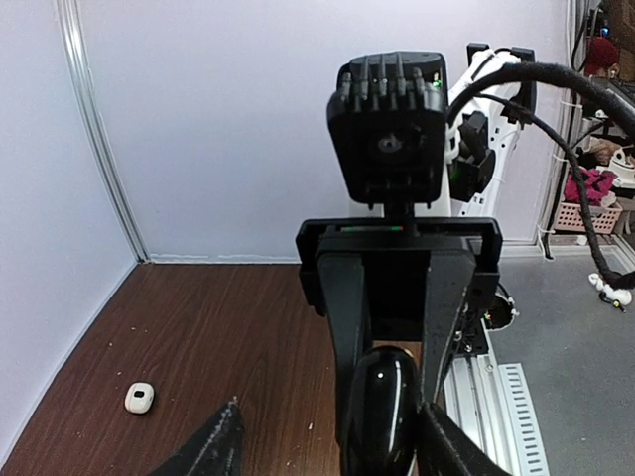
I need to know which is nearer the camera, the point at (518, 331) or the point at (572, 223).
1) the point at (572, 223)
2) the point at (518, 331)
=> 2) the point at (518, 331)
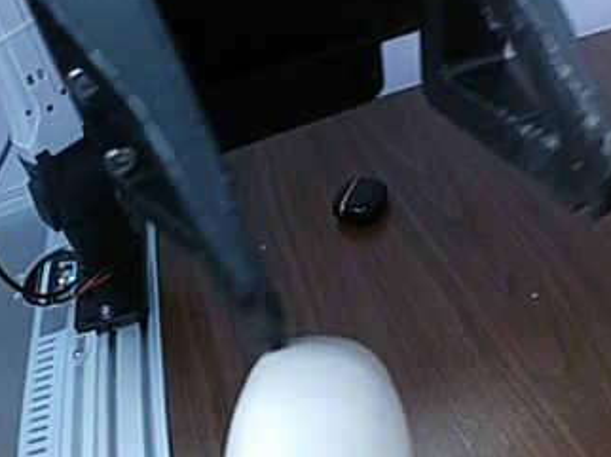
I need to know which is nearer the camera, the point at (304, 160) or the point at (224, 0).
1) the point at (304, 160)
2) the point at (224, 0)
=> 2) the point at (224, 0)
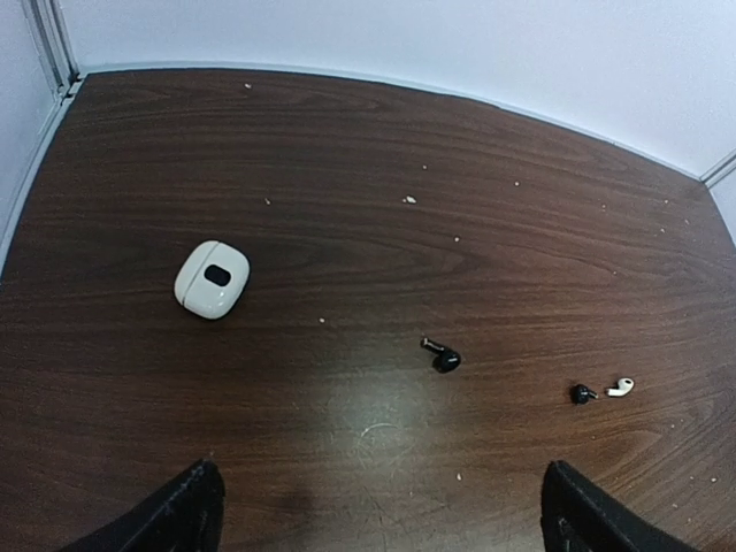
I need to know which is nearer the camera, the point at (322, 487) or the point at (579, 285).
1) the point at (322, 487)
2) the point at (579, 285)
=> 1) the point at (322, 487)
